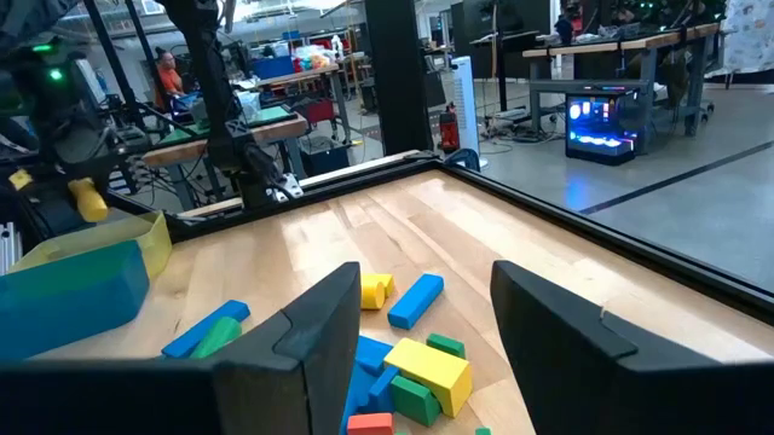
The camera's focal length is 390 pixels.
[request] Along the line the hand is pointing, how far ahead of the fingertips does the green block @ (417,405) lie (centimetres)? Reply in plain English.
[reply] Something like 11.6 cm.
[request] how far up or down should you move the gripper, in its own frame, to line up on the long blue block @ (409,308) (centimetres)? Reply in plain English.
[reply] You'd move 16.2 cm down.
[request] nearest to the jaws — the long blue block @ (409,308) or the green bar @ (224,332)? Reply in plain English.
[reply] The long blue block.
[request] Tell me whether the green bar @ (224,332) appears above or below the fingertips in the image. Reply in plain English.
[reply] In the image, the green bar @ (224,332) is below the fingertips.
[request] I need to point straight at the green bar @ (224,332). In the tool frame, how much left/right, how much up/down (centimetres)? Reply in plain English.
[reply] Move 17.0 cm left and 18.6 cm down.
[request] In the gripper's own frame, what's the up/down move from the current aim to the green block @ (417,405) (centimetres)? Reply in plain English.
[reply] The green block @ (417,405) is 16.5 cm down.
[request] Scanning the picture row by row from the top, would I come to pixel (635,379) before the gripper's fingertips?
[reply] No.
